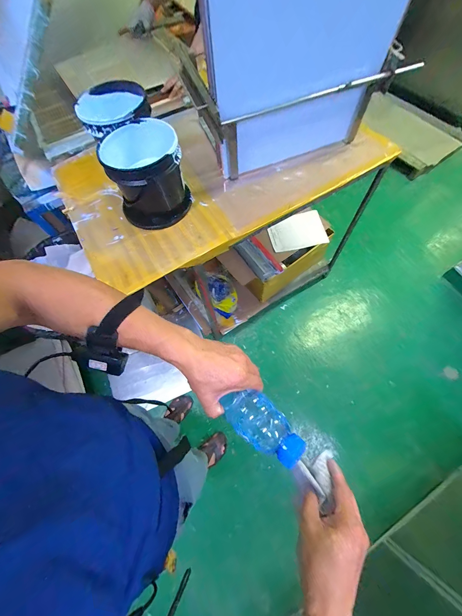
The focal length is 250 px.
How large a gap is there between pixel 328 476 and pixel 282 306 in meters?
1.24

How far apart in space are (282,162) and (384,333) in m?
1.29

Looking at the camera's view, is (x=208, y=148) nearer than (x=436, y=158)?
Yes

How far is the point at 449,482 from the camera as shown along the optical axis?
1.02m

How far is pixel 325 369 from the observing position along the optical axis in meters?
1.38

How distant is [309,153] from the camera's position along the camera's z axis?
0.84m

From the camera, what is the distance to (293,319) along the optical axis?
1533 millimetres

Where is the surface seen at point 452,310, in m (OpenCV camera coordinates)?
(1.565, 0.021, 1.760)

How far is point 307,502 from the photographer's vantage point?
322 millimetres

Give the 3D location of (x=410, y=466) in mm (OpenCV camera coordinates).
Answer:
(883, 783, 1231)

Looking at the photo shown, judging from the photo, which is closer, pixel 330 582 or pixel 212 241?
pixel 330 582

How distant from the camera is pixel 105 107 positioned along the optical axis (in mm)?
785

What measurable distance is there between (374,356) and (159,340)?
4.502 feet

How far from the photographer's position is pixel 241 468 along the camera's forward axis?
1212mm

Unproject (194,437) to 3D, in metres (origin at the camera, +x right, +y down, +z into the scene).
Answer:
(-0.181, 0.633, 1.221)

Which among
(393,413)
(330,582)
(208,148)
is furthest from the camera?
(393,413)

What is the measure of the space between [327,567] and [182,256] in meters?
0.65

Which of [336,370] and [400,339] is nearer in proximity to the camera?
[336,370]

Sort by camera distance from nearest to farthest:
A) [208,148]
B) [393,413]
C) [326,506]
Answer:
[326,506], [208,148], [393,413]

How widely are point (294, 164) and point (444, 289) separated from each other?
5.585 ft

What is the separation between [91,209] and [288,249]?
888 millimetres

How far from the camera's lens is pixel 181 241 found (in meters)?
0.73

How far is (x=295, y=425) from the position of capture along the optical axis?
50.35 inches
